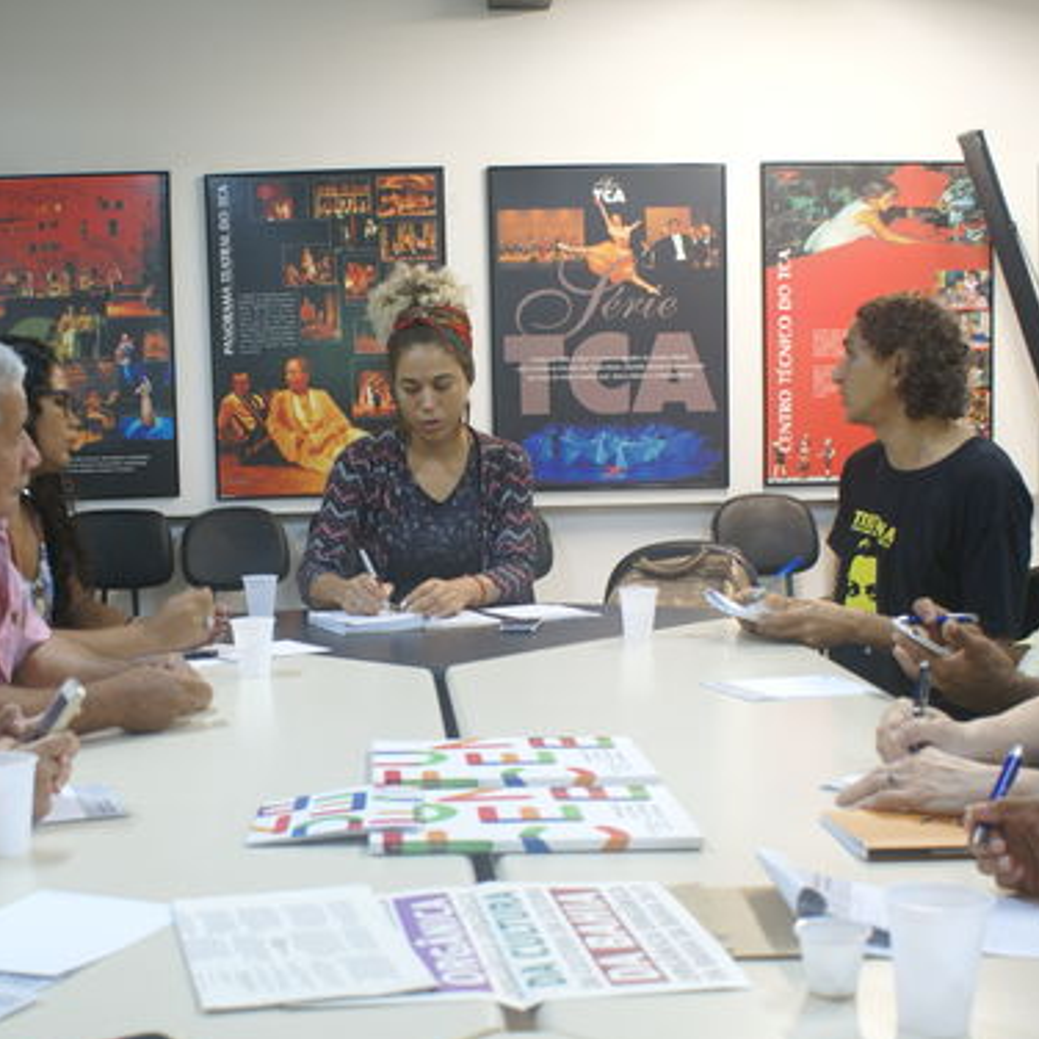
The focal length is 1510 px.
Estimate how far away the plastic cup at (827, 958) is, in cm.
103.8
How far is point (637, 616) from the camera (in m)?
2.597
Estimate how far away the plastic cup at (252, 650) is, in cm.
236.3
